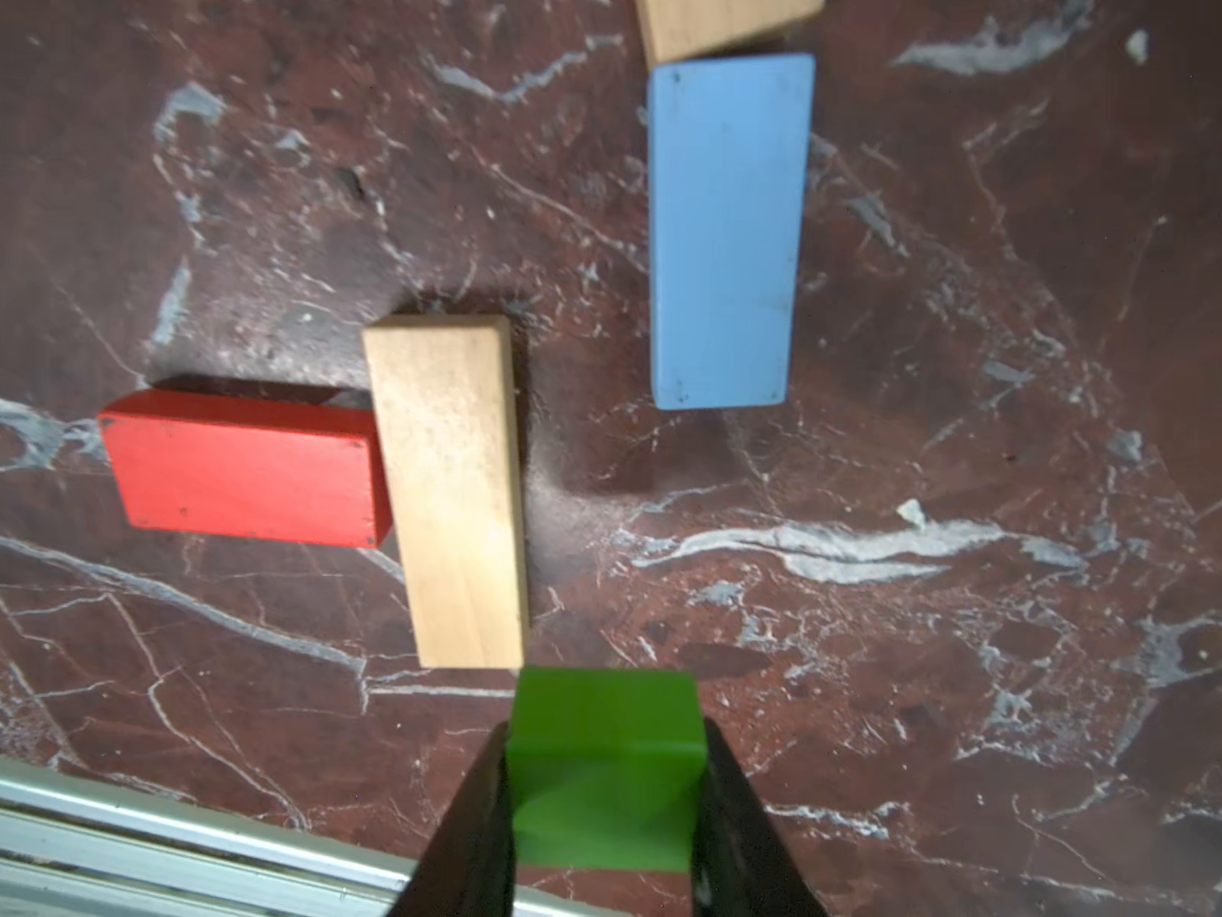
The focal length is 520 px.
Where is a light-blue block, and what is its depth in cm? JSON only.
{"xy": [726, 109], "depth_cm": 9.3}
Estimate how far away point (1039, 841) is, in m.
0.20
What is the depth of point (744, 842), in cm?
6.6
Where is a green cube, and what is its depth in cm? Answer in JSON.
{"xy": [604, 746], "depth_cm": 7.8}
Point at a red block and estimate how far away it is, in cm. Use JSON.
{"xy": [222, 466], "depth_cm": 12.2}
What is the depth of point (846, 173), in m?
0.11
